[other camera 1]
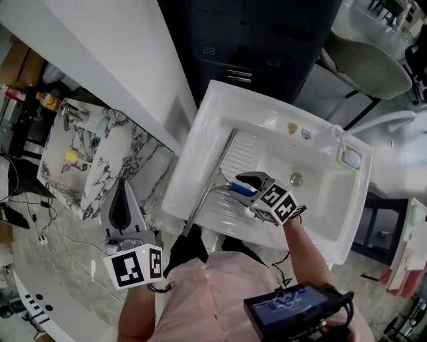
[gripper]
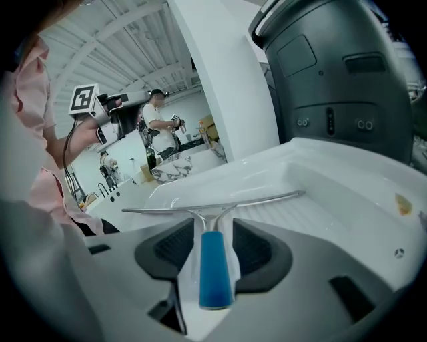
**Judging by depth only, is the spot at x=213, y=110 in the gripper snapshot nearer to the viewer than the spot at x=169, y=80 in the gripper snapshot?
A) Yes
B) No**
A

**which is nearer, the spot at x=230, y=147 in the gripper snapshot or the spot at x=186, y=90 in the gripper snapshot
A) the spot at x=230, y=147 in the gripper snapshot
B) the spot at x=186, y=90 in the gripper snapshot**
A

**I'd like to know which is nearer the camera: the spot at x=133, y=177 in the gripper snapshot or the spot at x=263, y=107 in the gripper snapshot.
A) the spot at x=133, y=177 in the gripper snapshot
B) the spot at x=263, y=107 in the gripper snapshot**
B

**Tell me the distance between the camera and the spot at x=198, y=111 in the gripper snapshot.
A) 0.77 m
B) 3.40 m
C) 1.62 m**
B

